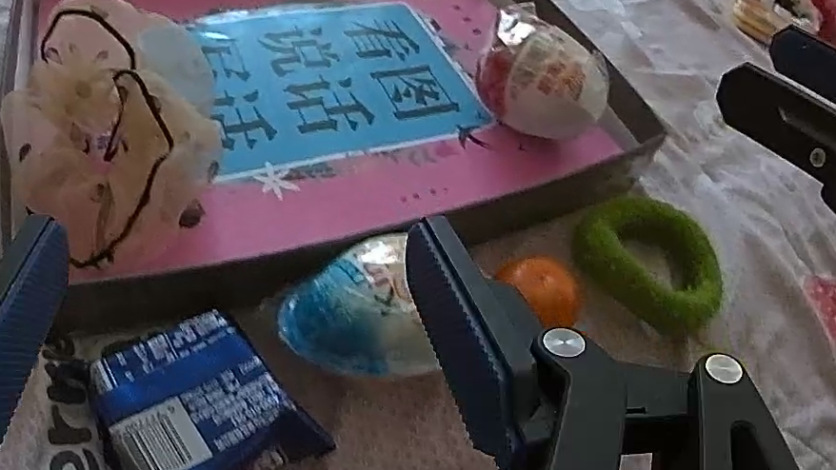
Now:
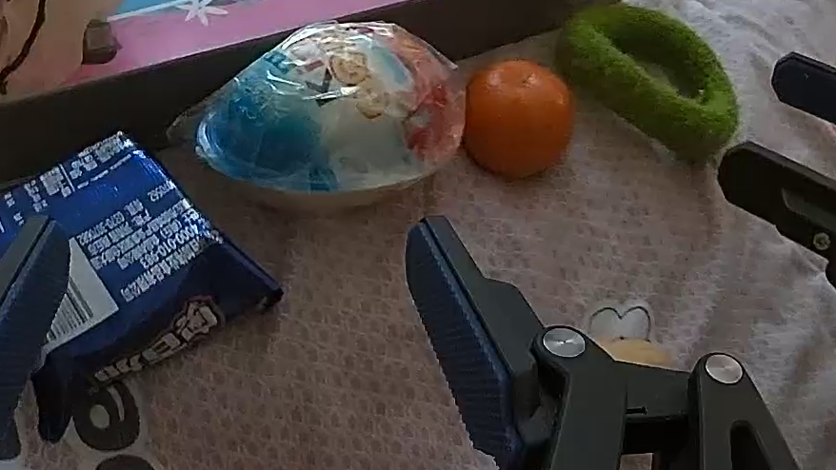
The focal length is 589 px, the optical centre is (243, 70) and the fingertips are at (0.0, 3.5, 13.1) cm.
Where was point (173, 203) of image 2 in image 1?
[259, 375]
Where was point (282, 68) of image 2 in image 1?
[356, 280]
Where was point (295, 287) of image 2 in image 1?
[343, 438]
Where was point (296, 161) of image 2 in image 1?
[359, 353]
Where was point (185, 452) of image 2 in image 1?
out of view
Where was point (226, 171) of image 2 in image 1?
[303, 355]
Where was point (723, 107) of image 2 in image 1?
[708, 296]
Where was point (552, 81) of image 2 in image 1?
[566, 278]
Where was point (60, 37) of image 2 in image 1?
[160, 213]
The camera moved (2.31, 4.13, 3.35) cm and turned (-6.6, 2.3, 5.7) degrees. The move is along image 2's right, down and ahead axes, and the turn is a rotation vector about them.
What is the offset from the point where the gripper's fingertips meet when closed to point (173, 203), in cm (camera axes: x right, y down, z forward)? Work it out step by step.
Match in image 1: (259, 375)
Lens distortion: too large to triangulate
Depth by eye ≈ 13.9 cm
Right of the camera = (x − centre x) × depth ÷ focal length = (173 − 243) × 13.9 ÷ 589 = -1.7 cm
Down from the camera = (y − centre y) × depth ÷ focal length = (203 − 70) × 13.9 ÷ 589 = 3.1 cm
From the fingertips = (right, down, depth) − fingertips = (-1.7, 3.1, 13.9) − (0.0, 3.5, 13.1) = (-1.7, -0.4, 0.8) cm
Would closing now pinch that exact spot? maybe
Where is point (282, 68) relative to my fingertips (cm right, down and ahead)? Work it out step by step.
Match in image 1: (356, 280)
Lens distortion: too large to triangulate
Depth by eye ≈ 14.3 cm
Right of the camera = (x − centre x) × depth ÷ focal length = (282 − 243) × 14.3 ÷ 589 = 0.9 cm
Down from the camera = (y − centre y) × depth ÷ focal length = (68 − 70) × 14.3 ÷ 589 = 0.0 cm
From the fingertips = (right, down, depth) − fingertips = (0.9, 0.0, 14.3) − (0.0, 3.5, 13.1) = (0.9, -3.5, 1.2) cm
Would closing now pinch that exact spot? no
